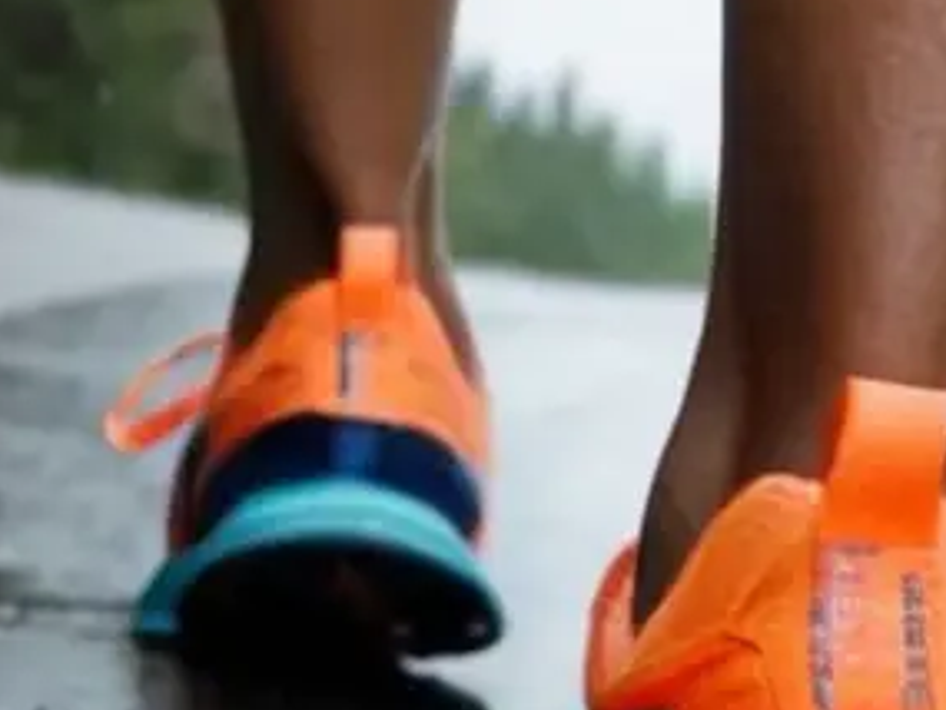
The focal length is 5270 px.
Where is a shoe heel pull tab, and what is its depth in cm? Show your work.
Location: (887, 466)
Opposite edges: (871, 545), (911, 386)
Size in pixels = sqrt((911 - 871)**2 + (545 - 386)**2) = 164 px
Actual size ~ 2.8 cm
Distance = focal length * actual size / size in pixels = 5270 * 2.8 / 164 = 90.0 cm
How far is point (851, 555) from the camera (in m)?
0.891
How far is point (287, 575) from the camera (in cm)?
125.1
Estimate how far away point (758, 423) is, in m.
0.927
